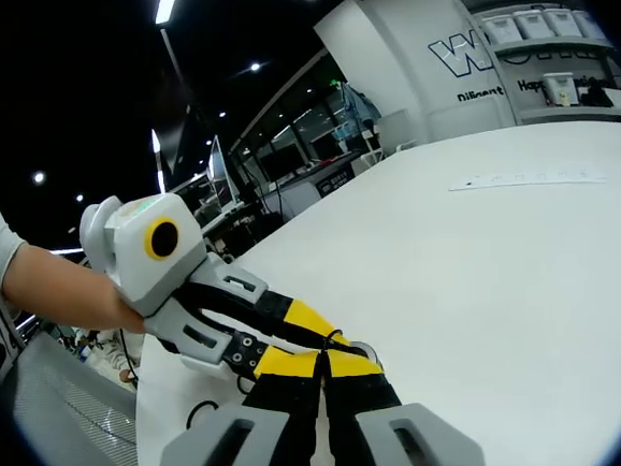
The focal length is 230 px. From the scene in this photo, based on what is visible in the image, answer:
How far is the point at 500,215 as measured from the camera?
19.5 cm

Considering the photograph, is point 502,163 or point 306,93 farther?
point 306,93

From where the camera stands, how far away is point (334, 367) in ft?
0.268

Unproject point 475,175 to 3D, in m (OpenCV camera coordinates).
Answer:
(0.297, -0.109, 0.324)

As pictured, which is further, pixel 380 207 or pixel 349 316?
pixel 380 207

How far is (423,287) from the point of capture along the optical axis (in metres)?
0.176

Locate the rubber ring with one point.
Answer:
(371, 352)

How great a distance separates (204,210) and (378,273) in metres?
4.000

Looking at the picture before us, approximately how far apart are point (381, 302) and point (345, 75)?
2.775 metres

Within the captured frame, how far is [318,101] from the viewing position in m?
3.475

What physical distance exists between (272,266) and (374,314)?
0.256m

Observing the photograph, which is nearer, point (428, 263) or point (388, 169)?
point (428, 263)

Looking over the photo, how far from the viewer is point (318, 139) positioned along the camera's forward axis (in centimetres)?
340.6

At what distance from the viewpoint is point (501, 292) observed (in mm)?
119

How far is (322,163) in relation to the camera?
2497 mm

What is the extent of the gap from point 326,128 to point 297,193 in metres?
2.041

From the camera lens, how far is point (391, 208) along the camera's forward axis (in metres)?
0.379

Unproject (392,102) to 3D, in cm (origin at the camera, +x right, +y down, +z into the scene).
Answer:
(84.4, -137.5, 198.6)
